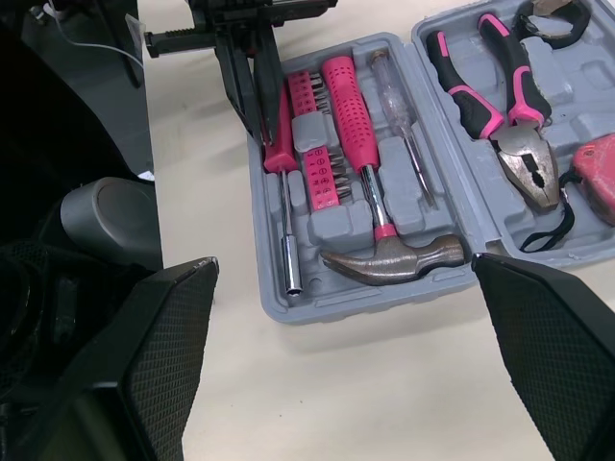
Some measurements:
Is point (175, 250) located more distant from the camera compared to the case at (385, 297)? yes
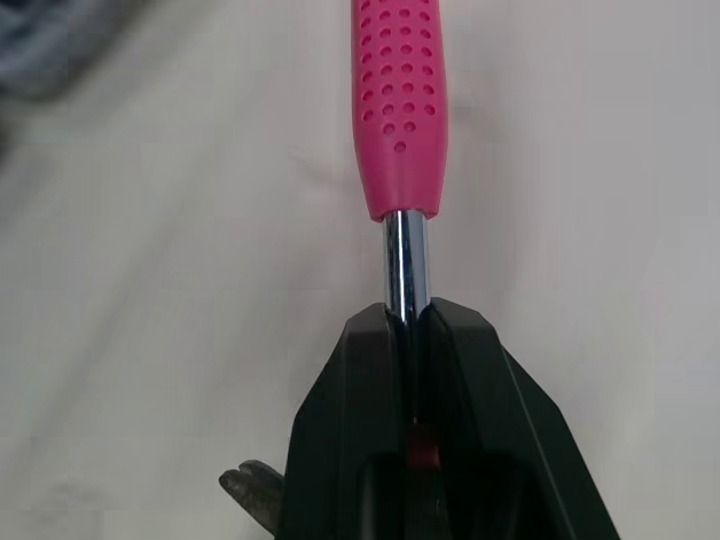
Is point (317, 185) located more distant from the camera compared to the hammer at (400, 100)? yes
